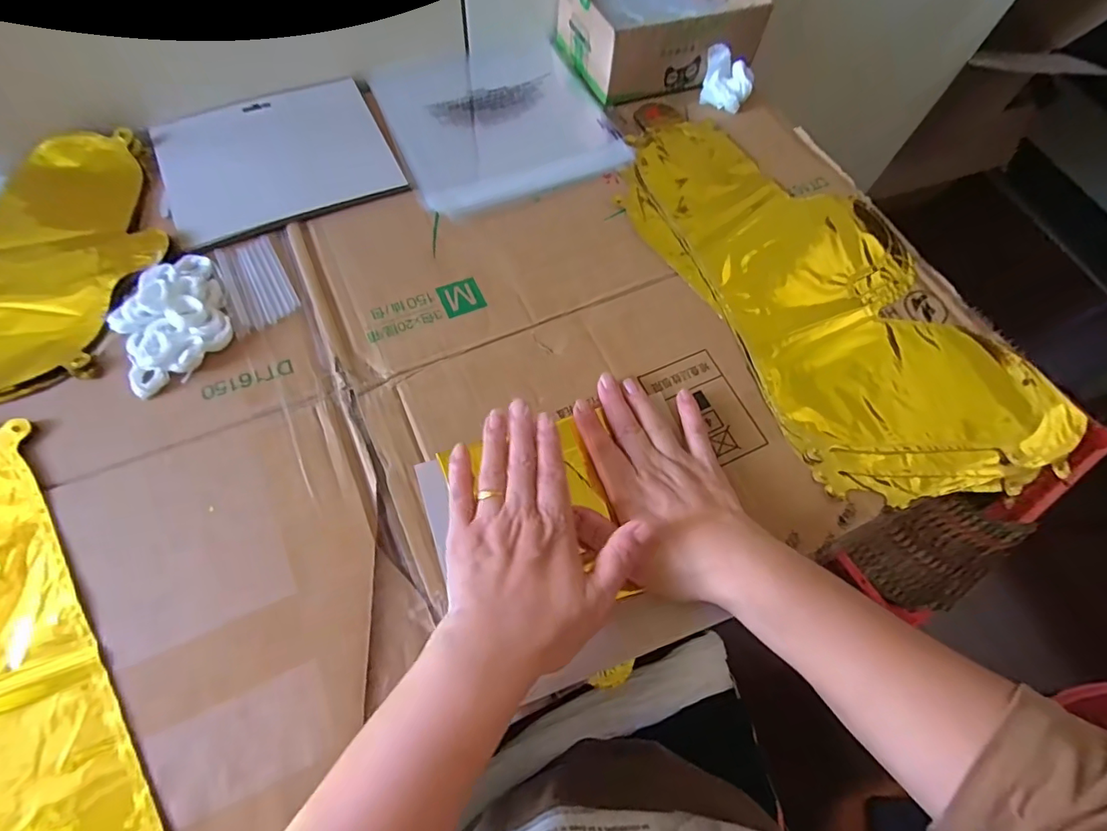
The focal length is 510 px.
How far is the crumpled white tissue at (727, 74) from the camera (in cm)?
52.3
